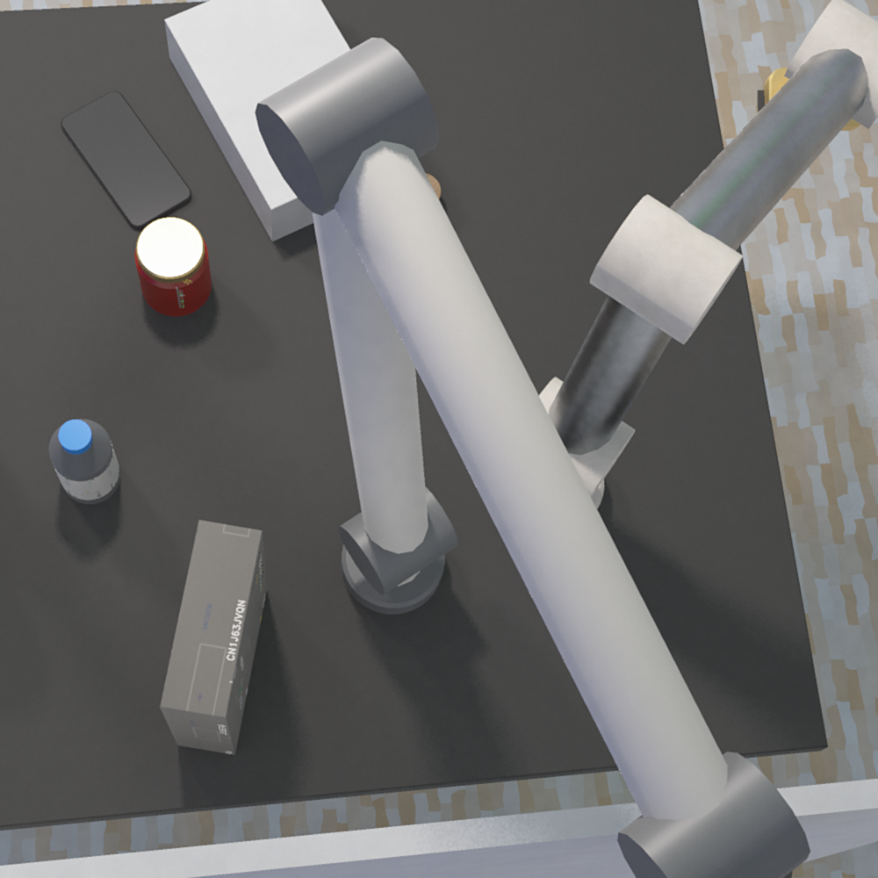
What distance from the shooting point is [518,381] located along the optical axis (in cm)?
100.9

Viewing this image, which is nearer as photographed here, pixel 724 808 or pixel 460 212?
pixel 724 808

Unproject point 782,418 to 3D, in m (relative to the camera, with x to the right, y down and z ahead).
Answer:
(0.559, -0.034, 2.767)

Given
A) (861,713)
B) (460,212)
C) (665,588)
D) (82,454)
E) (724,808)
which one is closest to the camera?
(724,808)

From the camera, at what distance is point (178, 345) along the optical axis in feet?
5.75

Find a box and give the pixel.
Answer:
(215, 637)

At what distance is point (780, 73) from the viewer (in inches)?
65.19

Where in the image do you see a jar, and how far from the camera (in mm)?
(173, 267), 1676 mm

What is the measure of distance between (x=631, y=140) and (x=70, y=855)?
4.371 ft

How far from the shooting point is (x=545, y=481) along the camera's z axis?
1.00 m

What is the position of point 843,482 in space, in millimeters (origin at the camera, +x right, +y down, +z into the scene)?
(651, 70, 2740)

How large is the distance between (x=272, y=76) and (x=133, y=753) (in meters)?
0.70

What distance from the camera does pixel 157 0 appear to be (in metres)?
2.92

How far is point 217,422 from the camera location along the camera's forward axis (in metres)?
1.73

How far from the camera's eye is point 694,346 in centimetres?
179.9

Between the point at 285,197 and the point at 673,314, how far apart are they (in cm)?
56.2

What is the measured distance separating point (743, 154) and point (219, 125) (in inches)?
24.63

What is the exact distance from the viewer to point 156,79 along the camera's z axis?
184.9cm

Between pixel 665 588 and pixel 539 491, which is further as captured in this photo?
pixel 665 588
